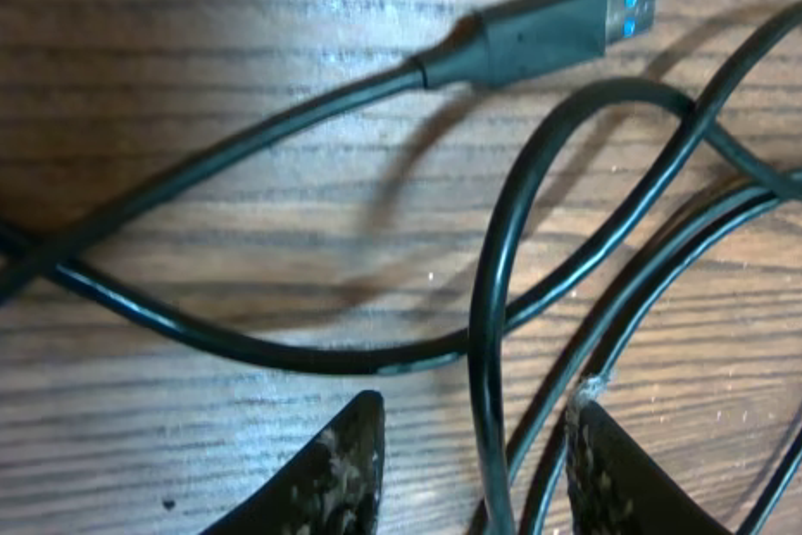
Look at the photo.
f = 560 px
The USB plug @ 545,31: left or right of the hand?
right
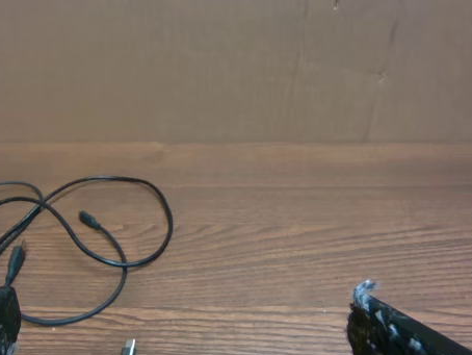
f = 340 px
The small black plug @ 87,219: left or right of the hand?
left
